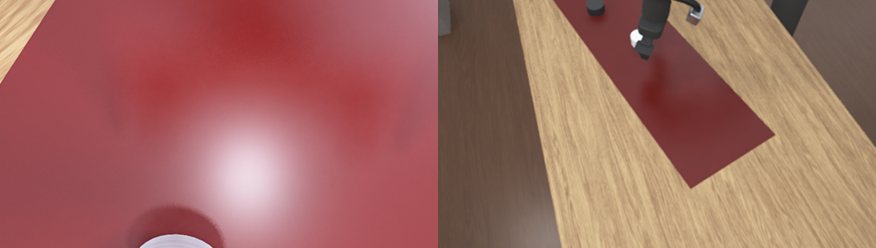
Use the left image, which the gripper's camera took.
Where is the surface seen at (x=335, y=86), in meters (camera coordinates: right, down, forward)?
(0.039, -0.012, 0.129)

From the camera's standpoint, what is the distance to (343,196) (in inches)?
5.77

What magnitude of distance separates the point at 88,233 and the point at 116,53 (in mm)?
76

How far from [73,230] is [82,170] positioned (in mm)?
29

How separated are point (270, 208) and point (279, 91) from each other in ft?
0.155

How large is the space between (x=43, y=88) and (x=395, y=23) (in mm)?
117

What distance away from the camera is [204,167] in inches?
5.71

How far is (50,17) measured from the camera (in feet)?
0.414

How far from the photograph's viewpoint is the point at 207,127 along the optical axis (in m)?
0.138

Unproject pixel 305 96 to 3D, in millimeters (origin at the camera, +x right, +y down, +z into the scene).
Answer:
(29, -9, 131)

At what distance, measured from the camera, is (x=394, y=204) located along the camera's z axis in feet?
0.481

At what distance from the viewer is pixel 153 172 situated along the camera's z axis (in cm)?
14.7

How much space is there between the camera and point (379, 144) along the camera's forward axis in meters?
0.137

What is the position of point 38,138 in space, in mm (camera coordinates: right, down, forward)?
(-65, 5, 144)

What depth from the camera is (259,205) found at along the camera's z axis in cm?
15.0

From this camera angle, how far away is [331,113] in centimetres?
13.3
